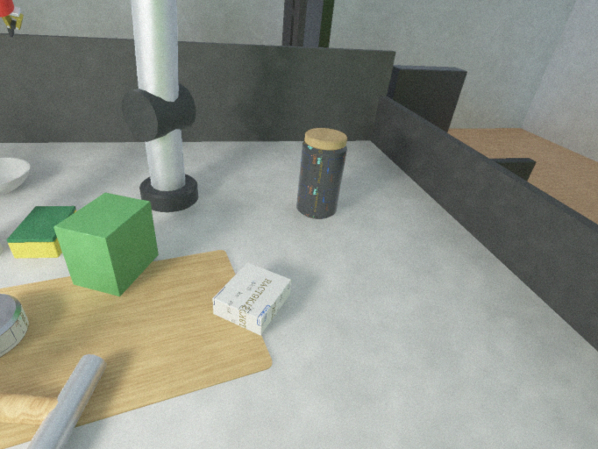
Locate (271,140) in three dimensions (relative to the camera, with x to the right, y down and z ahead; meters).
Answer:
(-0.079, -0.234, 1.012)

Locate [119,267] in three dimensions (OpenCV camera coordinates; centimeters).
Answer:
(-23.3, 5.5, 45.6)

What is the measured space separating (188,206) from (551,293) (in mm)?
601

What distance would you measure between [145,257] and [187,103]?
27.2 centimetres

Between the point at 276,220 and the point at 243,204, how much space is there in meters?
0.084

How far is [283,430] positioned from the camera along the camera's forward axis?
0.351m

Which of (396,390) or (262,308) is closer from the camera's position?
(396,390)

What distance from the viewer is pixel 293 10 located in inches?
89.04

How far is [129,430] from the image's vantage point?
334mm

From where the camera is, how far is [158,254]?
54.8cm

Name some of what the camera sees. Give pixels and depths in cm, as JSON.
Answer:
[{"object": "box", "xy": [108, 243], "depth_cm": 42.5}, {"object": "sponge", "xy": [39, 232], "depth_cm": 51.5}, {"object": "hammer", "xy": [27, 412], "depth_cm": 31.3}]

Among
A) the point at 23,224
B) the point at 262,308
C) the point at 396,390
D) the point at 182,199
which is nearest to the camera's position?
the point at 396,390

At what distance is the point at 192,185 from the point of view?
68.1 cm

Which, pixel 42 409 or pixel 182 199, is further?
pixel 182 199

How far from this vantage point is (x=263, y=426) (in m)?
0.351

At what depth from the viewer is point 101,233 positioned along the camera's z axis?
42.5 centimetres

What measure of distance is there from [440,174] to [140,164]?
0.663 m

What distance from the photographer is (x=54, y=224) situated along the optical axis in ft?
1.761
